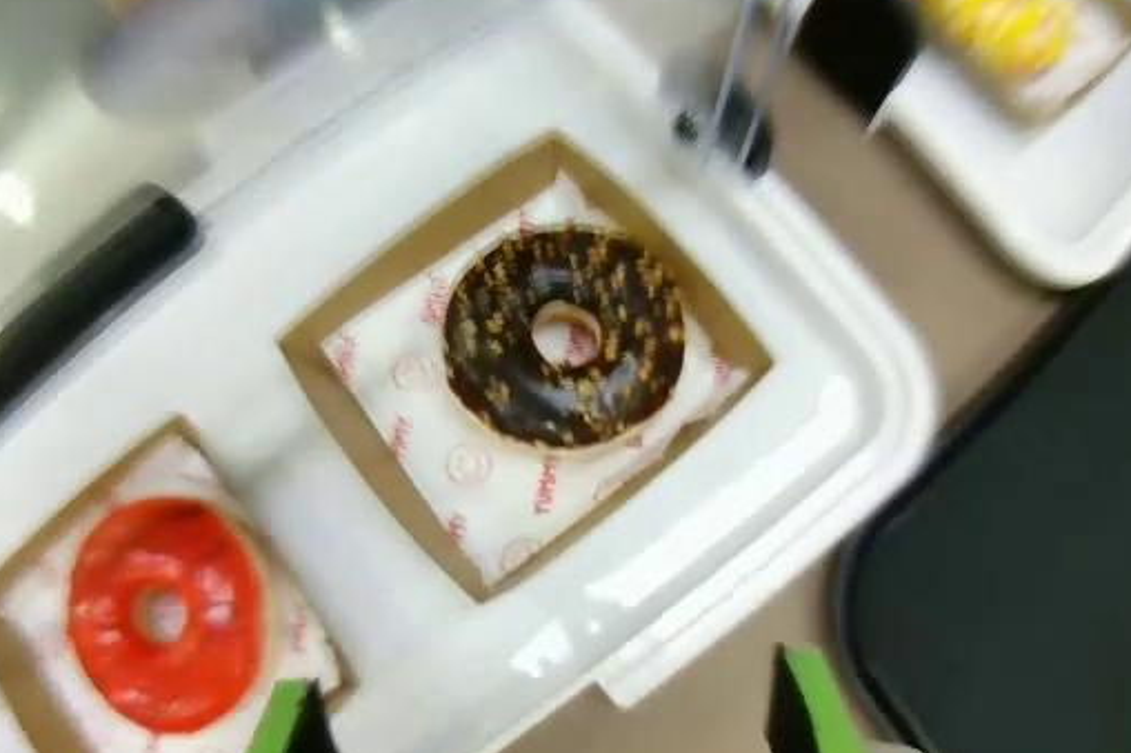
<question>In which direction, right or left, would the red donut at x=176, y=551 travel across the frame if it were brought toward the middle?</question>
<answer>right</answer>
<question>If a flashlight at the red donut at x=176, y=551 were aimed straight at the chocolate donut at x=581, y=274, which way across the photo would its beam point, left or right?</question>
<answer>right</answer>
<question>If the picture were flipped upside down, would the red donut at x=176, y=551 be above the chocolate donut at x=581, y=274?</question>
<answer>yes</answer>
